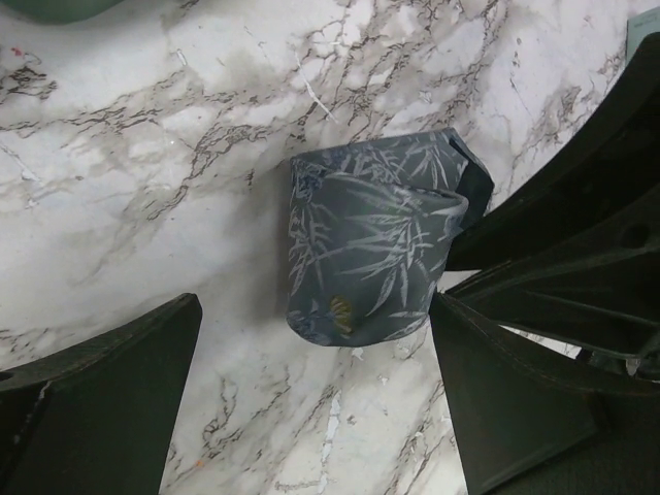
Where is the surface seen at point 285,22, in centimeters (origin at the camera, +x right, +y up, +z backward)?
(-2.4, 11.2, -19.5)

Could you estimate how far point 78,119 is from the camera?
0.15 metres

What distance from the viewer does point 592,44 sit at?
1.236 feet

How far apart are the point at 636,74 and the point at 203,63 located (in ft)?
0.55

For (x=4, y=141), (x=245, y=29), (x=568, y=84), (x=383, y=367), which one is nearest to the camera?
(x=4, y=141)

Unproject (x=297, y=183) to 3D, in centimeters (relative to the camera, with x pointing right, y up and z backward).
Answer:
(-1.4, 2.8, -16.2)

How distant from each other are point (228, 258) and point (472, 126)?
0.20 meters

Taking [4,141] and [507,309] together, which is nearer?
[4,141]

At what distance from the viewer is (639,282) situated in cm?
15.2

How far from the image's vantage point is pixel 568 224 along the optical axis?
0.561 ft

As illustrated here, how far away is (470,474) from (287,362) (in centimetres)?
11.0

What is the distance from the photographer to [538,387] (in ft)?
0.24

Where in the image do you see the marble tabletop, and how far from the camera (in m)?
(156,155), 0.164 m

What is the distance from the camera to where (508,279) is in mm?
159

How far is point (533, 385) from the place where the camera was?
0.07 m

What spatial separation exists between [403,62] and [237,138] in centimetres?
12.0

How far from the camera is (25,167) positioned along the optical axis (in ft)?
0.46

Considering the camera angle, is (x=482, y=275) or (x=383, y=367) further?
(x=383, y=367)
